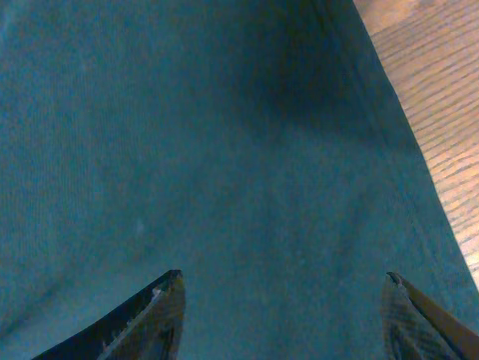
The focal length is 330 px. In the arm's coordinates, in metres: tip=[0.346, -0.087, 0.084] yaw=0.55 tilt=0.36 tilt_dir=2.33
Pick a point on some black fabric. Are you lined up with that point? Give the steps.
Black fabric: pixel (192, 144)
Going straight down, the gripper lands at: (296, 226)
Offset right in the image ≈ -0.062 m
Offset up in the image ≈ 0.046 m
Image right, in the arm's axes = (cos(yaw), sin(yaw)) = (cos(0.55), sin(0.55)) = (0.853, 0.523)
Image up, in the arm's axes = (-sin(yaw), cos(yaw)) = (-0.523, 0.853)
Move = offset right · image right + offset up · image up = -0.062 · (0.853, 0.523) + 0.046 · (-0.523, 0.853) = (-0.077, 0.007) m
New position = tip + move = (0.346, -0.087) + (-0.077, 0.007) = (0.269, -0.080) m
Length of the move = √((-0.077)² + 0.007²) = 0.077 m
Lined up (within 0.02 m)? 0.077 ≥ 0.02, so no
